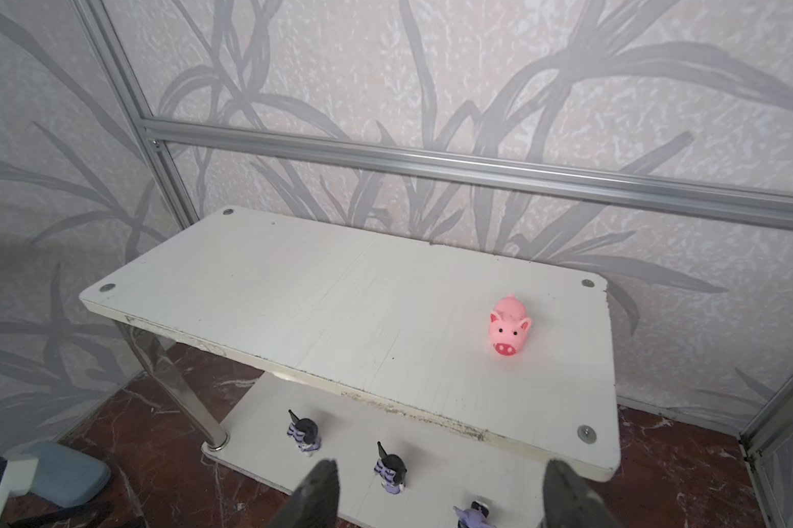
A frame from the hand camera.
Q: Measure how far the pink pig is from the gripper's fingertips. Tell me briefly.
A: Close to 19.2 cm.
